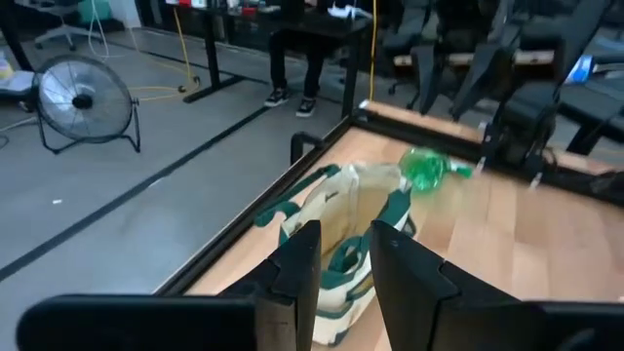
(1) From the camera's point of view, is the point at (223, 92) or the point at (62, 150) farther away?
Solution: point at (223, 92)
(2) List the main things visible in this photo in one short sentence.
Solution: A white and green bag, a green bottle, a wooden tabletop, a fan, black gripper fingers and a person's legs are in view.
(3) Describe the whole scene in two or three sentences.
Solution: A black gripper points toward an open white and green bag on a light wooden tabletop, with a green see-through bottle lying nearby. Beyond the table is a grey floor with a fan, some yellow cables and a person sitting at a dark desk. Black mechanical equipment stands at the far edge of the wooden surface.
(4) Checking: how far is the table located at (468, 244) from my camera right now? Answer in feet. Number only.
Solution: 1.7
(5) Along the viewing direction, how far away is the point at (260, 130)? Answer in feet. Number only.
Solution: 8.3
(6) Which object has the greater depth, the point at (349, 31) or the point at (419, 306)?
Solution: point at (349, 31)
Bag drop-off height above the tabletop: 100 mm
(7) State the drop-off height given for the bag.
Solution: The bag's drop-off height is given as 100 mm above the tabletop.
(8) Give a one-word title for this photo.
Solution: Workshop
